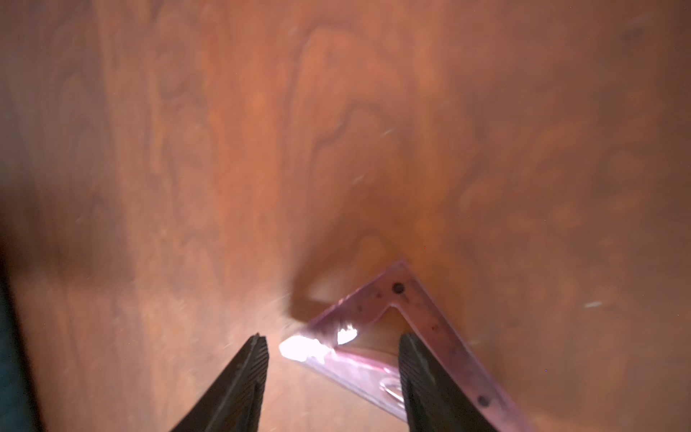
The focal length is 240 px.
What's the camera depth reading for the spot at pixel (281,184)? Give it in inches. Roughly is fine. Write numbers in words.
four inches

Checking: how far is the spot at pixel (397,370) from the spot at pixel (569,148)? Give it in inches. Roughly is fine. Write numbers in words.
four inches

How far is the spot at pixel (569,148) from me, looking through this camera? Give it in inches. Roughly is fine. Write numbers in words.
three inches

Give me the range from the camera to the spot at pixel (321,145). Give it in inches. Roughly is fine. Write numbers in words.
four inches

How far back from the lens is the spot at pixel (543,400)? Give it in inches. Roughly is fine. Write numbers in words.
three inches

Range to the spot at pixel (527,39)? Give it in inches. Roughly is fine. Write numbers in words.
three inches

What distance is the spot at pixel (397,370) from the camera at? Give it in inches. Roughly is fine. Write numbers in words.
four inches

